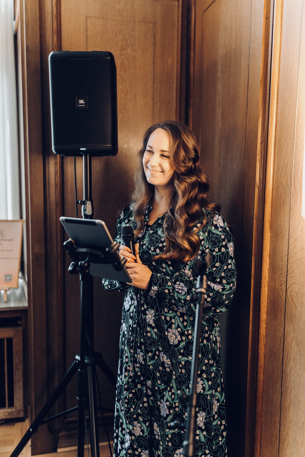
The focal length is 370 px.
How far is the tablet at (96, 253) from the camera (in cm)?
121.5
